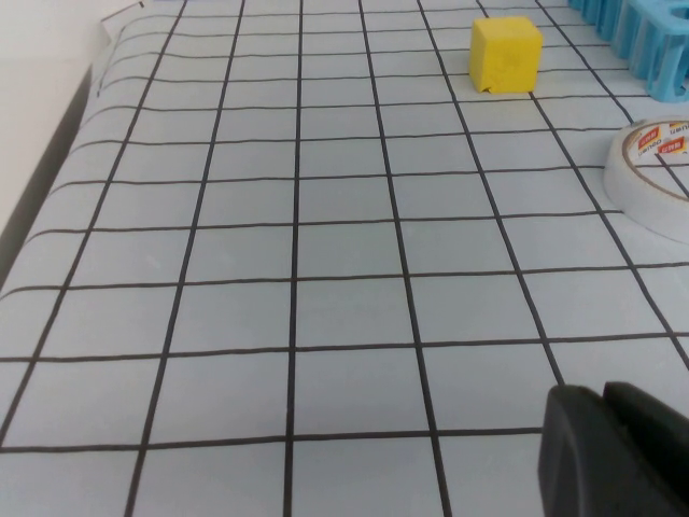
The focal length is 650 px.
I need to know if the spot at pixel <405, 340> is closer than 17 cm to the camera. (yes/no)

no

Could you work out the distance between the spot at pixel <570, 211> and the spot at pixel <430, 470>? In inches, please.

about 6.6 in

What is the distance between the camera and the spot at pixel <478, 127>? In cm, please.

about 39.4 cm

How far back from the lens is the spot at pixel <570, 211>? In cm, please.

about 32.5 cm

